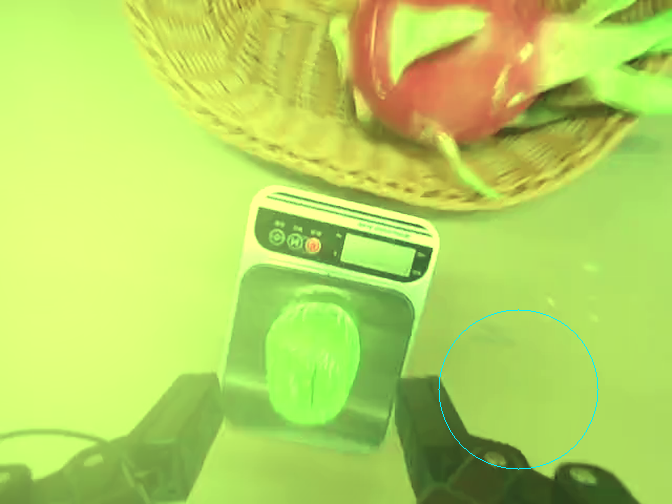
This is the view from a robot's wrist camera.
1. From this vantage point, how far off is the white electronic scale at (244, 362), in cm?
32.6 centimeters
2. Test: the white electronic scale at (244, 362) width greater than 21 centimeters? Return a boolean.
false
